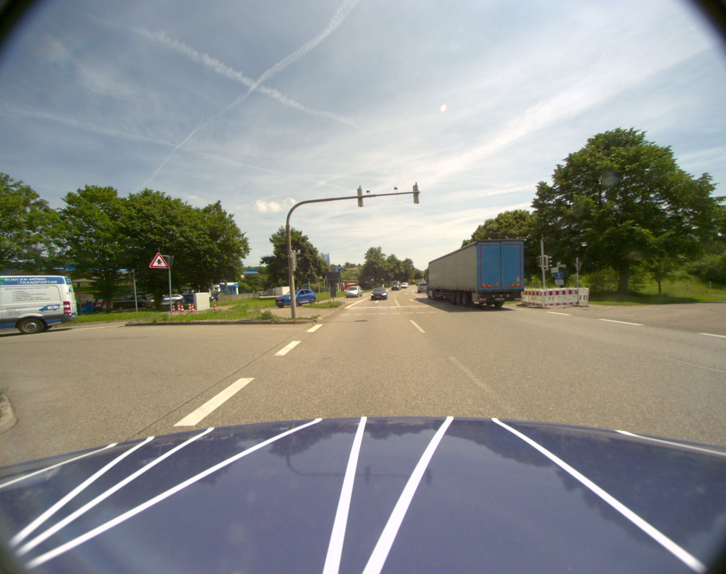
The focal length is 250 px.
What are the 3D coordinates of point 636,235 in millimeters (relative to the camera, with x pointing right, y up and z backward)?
(19844, 3979, -18605)

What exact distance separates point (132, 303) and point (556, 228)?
54.1 m

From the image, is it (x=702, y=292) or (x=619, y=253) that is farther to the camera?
(x=702, y=292)

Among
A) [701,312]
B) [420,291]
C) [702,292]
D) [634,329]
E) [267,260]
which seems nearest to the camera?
[634,329]

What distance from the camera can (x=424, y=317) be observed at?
517 inches

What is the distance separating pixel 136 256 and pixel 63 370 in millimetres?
21694

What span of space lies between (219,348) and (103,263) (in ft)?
73.7

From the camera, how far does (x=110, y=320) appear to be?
15.9 m

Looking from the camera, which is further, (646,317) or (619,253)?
(619,253)

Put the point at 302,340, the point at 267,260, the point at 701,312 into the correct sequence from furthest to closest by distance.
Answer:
the point at 267,260
the point at 701,312
the point at 302,340

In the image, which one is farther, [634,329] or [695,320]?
[695,320]

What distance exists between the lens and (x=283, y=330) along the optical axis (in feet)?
32.6

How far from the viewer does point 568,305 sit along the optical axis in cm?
1511

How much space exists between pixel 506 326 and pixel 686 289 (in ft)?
94.6

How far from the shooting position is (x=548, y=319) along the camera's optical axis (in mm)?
11274

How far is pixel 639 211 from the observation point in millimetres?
18955

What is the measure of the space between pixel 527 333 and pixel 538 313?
619 centimetres

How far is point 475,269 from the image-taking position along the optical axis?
578 inches

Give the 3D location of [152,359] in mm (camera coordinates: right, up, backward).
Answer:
(-5298, -1746, -6376)

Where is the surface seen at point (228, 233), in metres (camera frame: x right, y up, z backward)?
(-14.21, 5.90, -26.69)

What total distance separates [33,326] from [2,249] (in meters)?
12.3

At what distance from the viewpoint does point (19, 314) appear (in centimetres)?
1101

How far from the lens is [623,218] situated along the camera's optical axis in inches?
835
